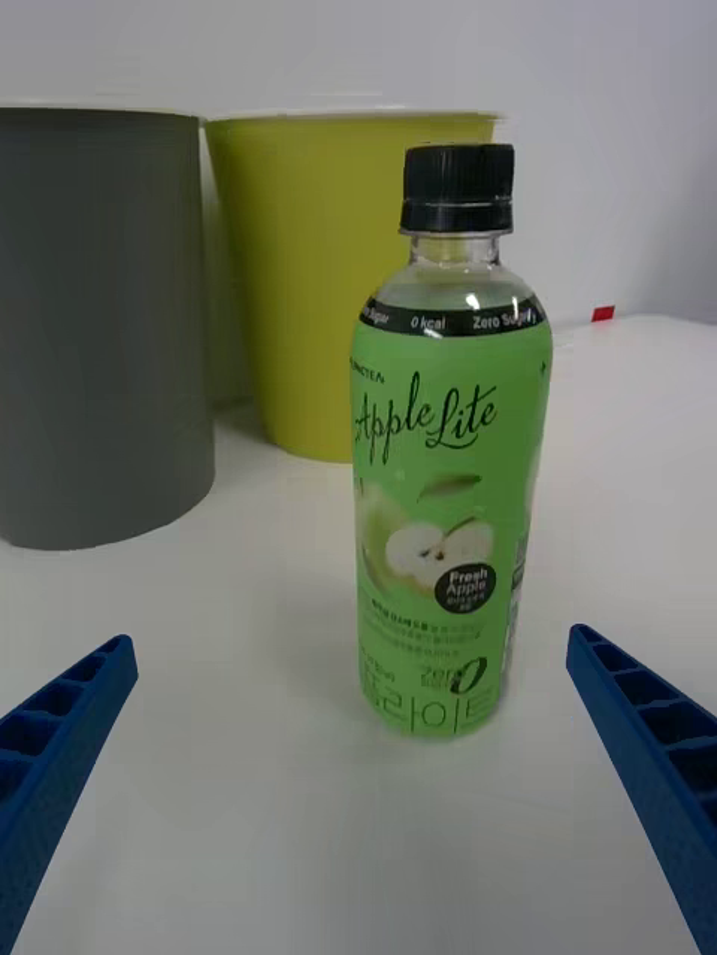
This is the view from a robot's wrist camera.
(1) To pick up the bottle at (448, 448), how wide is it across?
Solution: Approximately 5.8 cm.
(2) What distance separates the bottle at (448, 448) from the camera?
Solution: Approximately 16.7 cm.
